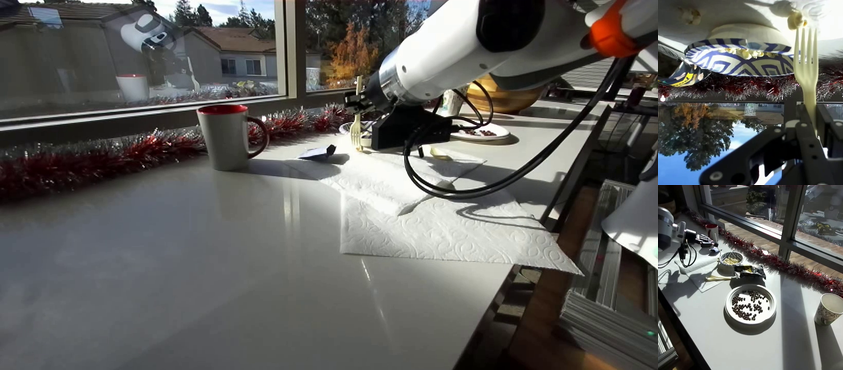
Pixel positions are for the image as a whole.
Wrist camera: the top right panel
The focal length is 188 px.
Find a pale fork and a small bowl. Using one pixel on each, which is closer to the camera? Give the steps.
Pale fork: pixel (807, 73), depth: about 16.7 cm
Small bowl: pixel (737, 67), depth: about 27.8 cm
Compare the depths: 16.7 < 27.8
Answer: pale fork
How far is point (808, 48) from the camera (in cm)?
16.9
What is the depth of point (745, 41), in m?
0.167
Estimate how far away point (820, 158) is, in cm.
8.7
